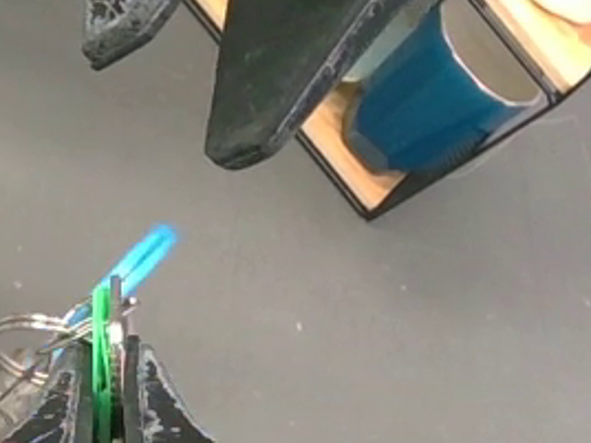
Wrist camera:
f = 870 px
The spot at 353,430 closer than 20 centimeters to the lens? no
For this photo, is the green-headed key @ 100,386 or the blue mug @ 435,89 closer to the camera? Should be the green-headed key.
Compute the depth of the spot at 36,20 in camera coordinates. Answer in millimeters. It's roughly 514 millimeters from the lens.
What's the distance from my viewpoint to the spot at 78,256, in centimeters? 46.3 centimeters.
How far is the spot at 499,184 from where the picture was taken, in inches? The camera is 29.7 inches from the spot at 499,184.
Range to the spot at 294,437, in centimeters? The camera is 50.5 centimeters from the spot at 294,437.
